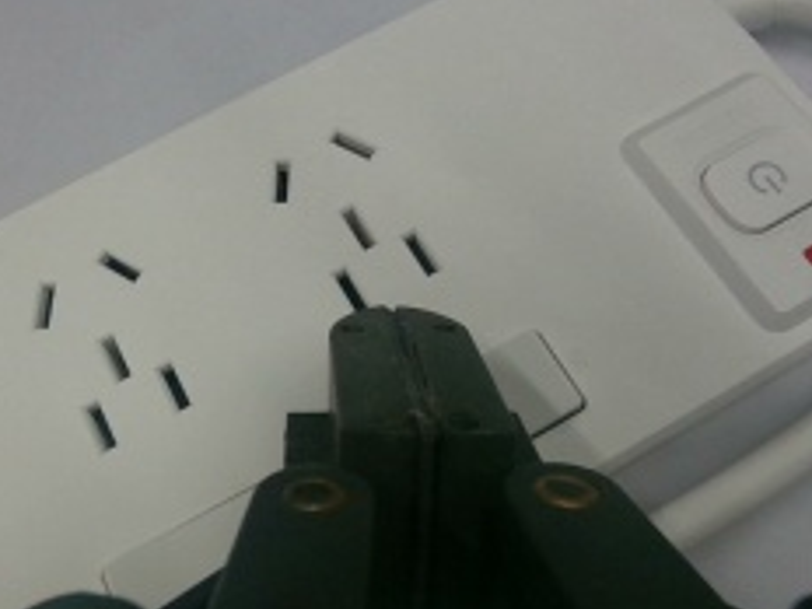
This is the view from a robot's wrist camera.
(1) For a 2.5 cm opening, is the power button at (764, 180) narrow enough? (Y/N)
Solution: Y.
(2) what depth is the power button at (764, 180) at
Solution: 11.7 cm.
